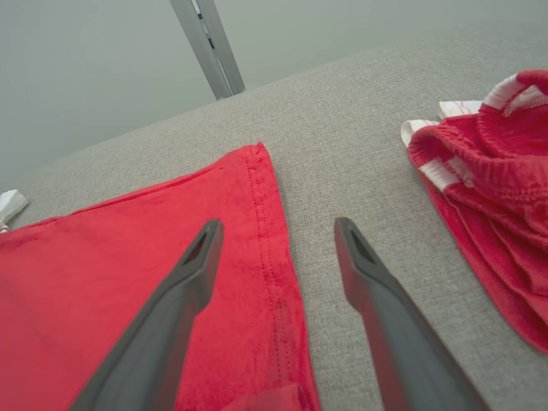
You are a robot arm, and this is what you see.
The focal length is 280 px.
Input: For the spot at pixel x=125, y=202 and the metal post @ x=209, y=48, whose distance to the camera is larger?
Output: My answer is the metal post @ x=209, y=48.
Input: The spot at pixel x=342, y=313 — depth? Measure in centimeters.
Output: The spot at pixel x=342, y=313 sits about 14.2 centimeters away.
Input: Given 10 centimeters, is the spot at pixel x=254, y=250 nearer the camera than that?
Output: No
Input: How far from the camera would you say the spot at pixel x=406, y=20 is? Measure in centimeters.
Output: That's 57.9 centimeters.
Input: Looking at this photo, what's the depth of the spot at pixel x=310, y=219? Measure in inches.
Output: It's about 7.2 inches away.
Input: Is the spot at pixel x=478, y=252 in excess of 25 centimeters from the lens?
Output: No
